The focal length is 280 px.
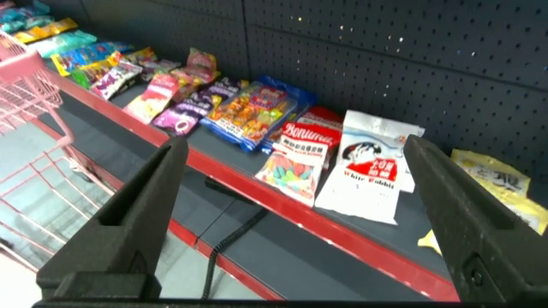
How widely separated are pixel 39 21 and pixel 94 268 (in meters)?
1.583

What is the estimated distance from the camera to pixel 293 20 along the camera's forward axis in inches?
24.46

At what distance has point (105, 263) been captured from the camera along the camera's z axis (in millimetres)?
67

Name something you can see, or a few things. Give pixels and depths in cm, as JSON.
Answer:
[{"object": "candy bags", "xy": [256, 108], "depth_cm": 66.0}]

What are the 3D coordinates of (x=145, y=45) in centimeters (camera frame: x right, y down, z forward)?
(-47.0, -39.9, 101.2)

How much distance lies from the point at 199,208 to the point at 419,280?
0.733m

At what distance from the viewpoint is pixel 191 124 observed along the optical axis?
658mm

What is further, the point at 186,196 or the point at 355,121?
the point at 186,196

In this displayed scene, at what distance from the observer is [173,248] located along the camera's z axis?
39.25 inches

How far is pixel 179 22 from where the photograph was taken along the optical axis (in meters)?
0.838

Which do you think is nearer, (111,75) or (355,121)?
(355,121)

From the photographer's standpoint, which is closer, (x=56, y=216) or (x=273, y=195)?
(x=273, y=195)

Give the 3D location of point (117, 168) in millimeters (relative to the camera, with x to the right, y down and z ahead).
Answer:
(-628, 53, 1119)

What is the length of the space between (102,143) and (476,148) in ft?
4.353

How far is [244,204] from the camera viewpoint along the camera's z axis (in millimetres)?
978

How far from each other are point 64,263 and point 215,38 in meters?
0.817

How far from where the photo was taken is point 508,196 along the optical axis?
488mm

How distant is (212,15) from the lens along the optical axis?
2.445 feet
